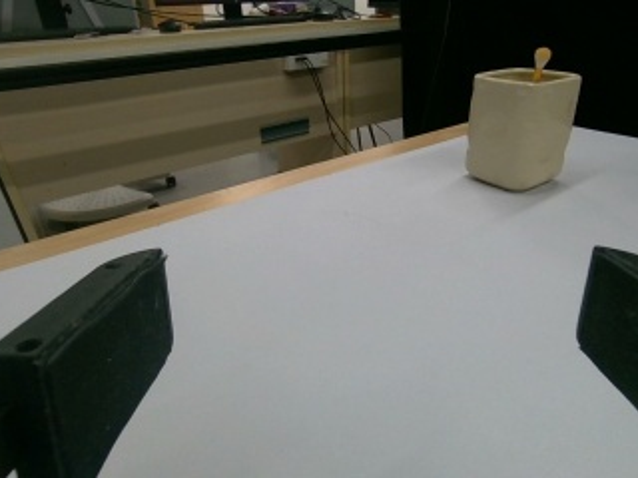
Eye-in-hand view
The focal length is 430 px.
**Question:** I want to know how far the stick seen at <541, 62> is from the camera. I need it in centimetres. Reply in plain English.
**Answer:** 36.9 cm or so.

**Question:** what depth is the cup seen at <519, 126> at
I need it in centimetres. Reply in plain English.
**Answer:** 40.2 cm.

**Question:** Given point <172, 178> and point <262, 24>, return the one closer to the camera. Reply in plain English.
**Answer:** That's point <262, 24>.

**Question:** the depth at point <36, 74> in centimetres? Reply in plain English.
**Answer:** The camera is 92.0 cm from point <36, 74>.

**Question:** I want to know how far the cup seen at <519, 126> is from the stick seen at <541, 62>. I need it in centimetres. Reply in plain English.
**Answer:** About 5.8 cm.

**Question:** How far away does point <349, 347> sit from the point where this was shot in centimetres? Reply in plain English.
**Answer:** Depth: 25.4 cm.

